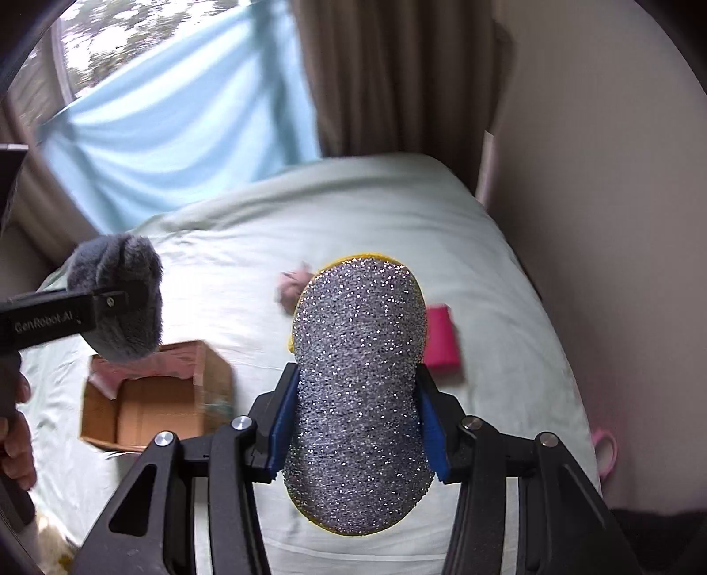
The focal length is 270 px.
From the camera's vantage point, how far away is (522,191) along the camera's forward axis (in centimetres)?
59.9

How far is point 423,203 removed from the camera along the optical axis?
0.57 m

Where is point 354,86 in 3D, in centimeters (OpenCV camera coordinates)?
(0.5, -55.0, 53.3)

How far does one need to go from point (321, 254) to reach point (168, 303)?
36.7 cm

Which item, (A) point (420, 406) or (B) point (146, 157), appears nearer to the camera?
(A) point (420, 406)

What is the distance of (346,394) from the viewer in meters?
0.09

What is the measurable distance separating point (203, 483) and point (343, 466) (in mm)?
376

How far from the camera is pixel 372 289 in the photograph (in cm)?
10.9

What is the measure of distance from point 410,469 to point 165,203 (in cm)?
124.9

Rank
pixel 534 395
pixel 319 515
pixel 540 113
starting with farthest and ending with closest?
pixel 540 113 > pixel 534 395 > pixel 319 515

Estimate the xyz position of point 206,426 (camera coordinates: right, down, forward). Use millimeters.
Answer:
(-183, 155, 277)

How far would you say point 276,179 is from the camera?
0.64 m

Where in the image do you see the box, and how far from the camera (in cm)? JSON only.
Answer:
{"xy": [155, 398], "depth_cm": 37.8}

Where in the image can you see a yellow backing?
(368,255)

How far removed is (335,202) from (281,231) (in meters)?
0.14

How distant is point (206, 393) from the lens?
306 millimetres

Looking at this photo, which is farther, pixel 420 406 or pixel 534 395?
pixel 534 395

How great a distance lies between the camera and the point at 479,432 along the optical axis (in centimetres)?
6.9

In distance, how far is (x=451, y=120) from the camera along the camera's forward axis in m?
0.67
